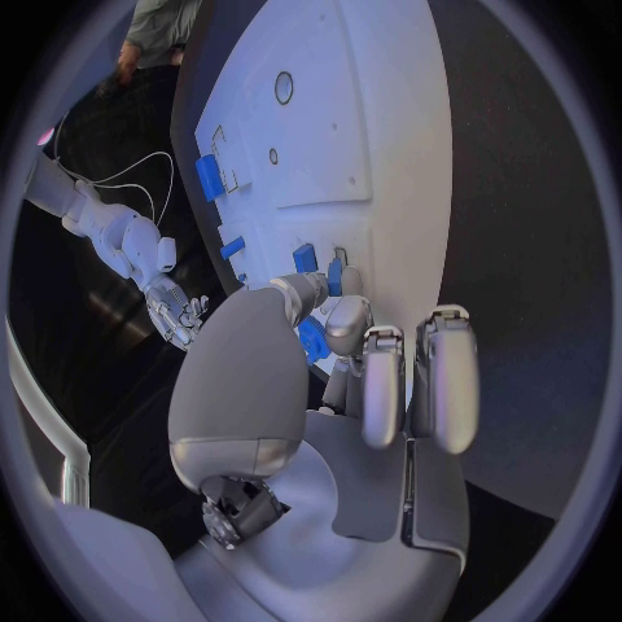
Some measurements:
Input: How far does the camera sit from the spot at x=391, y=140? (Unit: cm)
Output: The depth is 7.7 centimetres.
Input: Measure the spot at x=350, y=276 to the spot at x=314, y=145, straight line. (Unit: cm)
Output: I get 8.3 centimetres.
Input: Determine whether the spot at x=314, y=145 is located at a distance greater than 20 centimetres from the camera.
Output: no
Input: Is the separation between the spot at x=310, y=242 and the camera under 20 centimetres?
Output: yes
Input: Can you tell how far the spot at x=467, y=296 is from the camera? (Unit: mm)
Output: Approximately 89 millimetres.
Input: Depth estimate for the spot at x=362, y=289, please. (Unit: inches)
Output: 5.3 inches, roughly.
